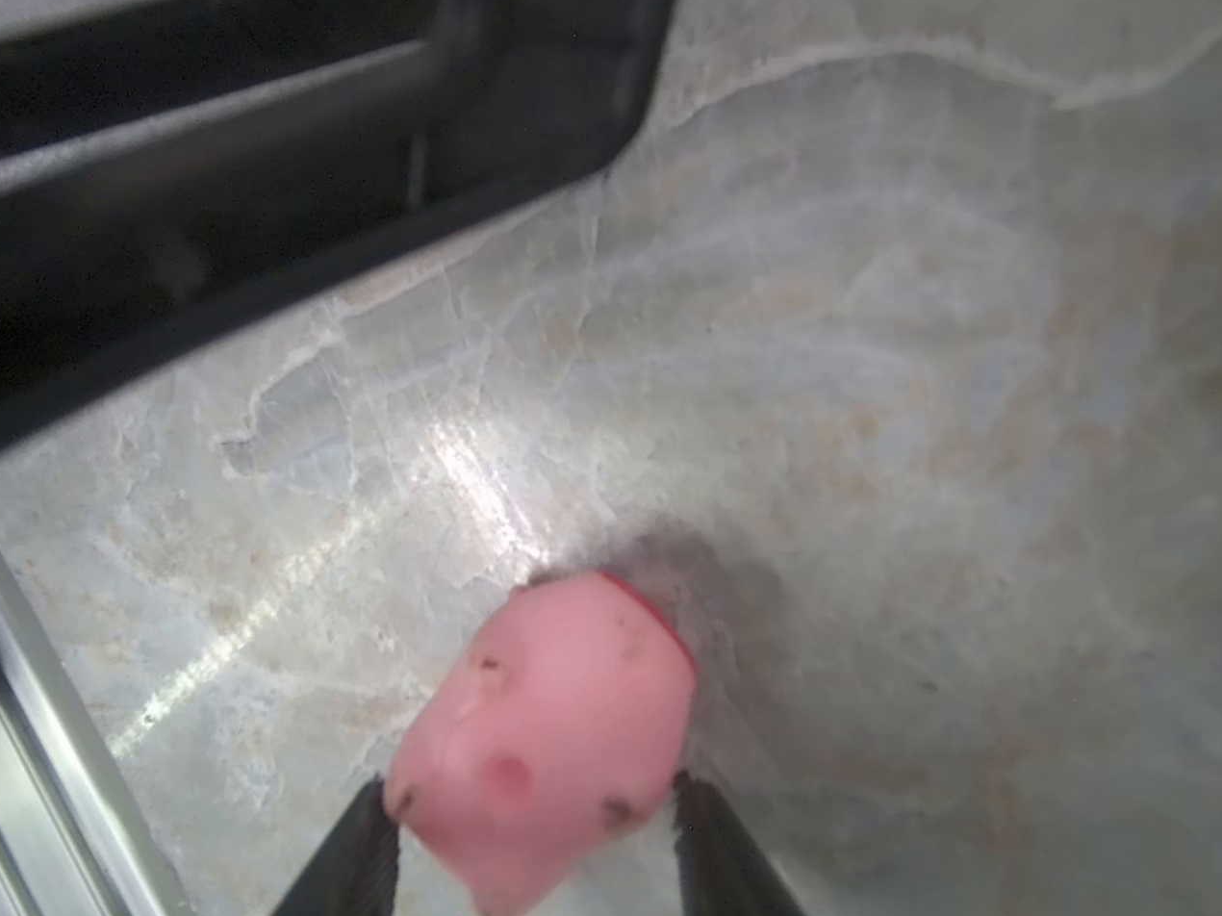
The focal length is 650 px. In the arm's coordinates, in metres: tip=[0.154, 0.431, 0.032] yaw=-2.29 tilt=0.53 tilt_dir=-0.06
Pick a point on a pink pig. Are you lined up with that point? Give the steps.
Pink pig: pixel (538, 755)
Where the gripper would land: (529, 818)
Gap right in the image: about 0.004 m
Gap up in the image: about 0.013 m
Image right, in the arm's axes = (cos(yaw), sin(yaw)) = (cos(-2.29), sin(-2.29)) = (-0.659, -0.752)
Image up, in the arm's axes = (-sin(yaw), cos(yaw)) = (0.752, -0.659)
Move = gap right * image right + gap up * image up = 0.004 * (-0.659, -0.752) + 0.013 * (0.752, -0.659) = (0.007, -0.012) m
Target = tip + move = (0.154, 0.431) + (0.007, -0.012) = (0.161, 0.419) m
Length of the move = sqrt(0.007^2 + (-0.012)^2) = 0.014 m
Lined up (within 0.02 m)? 0.014 < 0.02, so yes
